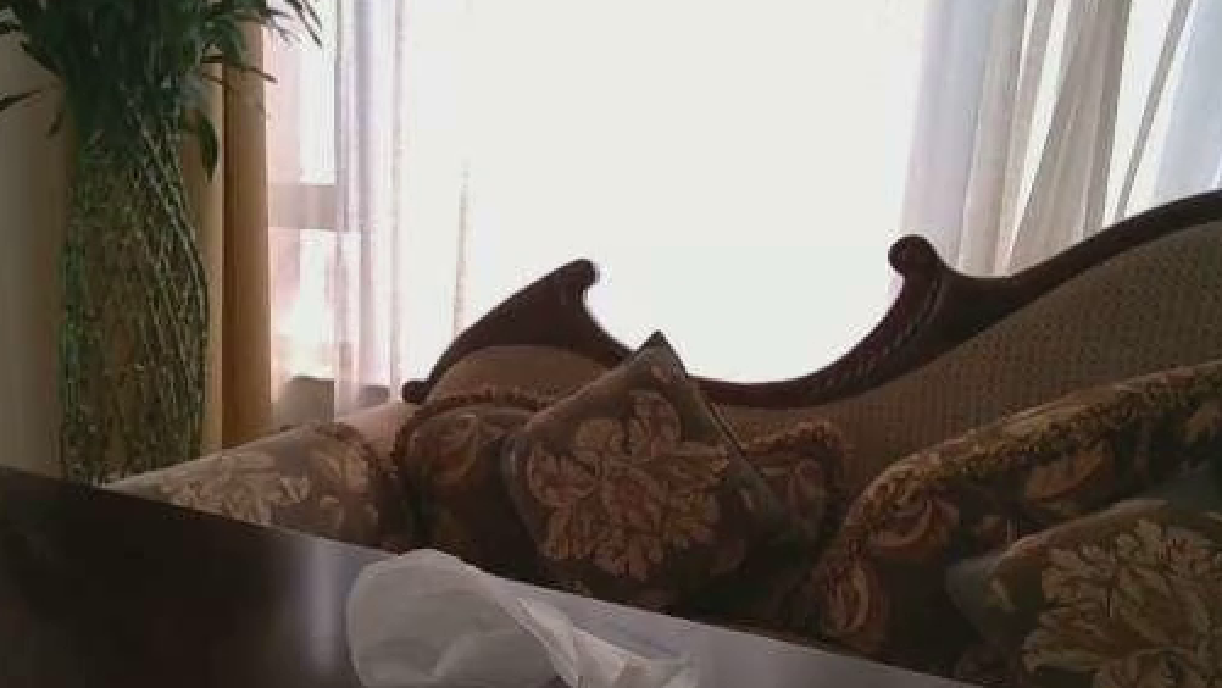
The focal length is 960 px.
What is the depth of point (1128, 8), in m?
1.764
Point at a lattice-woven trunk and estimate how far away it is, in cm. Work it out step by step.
Position in the image: (135, 286)
Opposite edges: (64, 304), (206, 304)
Span in the image = 206 - 64 = 142 px
True span ~ 27.4 cm
Distance = focal length * true span / span in the image = 960 * 27.4 / 142 = 185.2 cm
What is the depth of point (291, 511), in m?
1.385
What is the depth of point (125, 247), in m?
1.922
